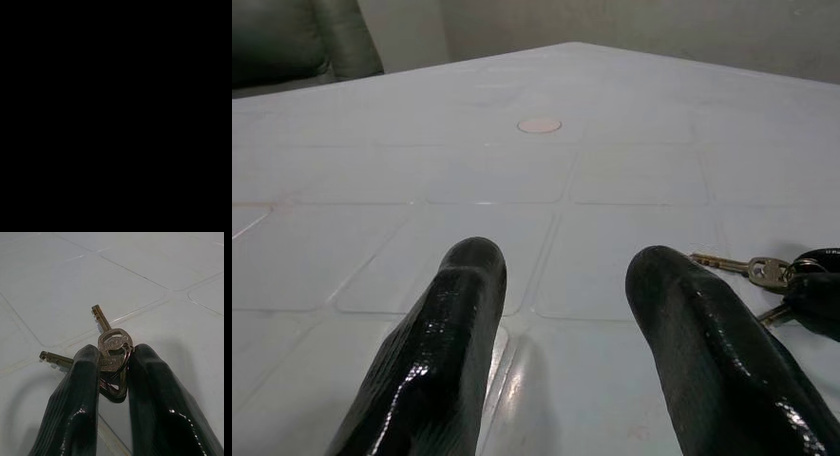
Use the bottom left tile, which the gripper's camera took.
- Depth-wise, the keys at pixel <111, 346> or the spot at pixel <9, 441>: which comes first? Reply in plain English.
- The spot at pixel <9, 441> is nearer the lens.
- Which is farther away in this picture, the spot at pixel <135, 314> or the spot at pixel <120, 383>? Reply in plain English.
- The spot at pixel <135, 314> lies farther out.
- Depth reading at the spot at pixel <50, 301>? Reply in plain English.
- Looks like 14.8 cm.
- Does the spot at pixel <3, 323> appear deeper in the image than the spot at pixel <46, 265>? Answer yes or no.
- no
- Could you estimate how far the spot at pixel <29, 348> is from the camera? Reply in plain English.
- 11.7 cm or so.
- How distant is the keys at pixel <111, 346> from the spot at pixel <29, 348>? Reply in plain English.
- Looks like 5.2 cm.
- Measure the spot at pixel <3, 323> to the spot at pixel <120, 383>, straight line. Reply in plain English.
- About 9.5 cm apart.
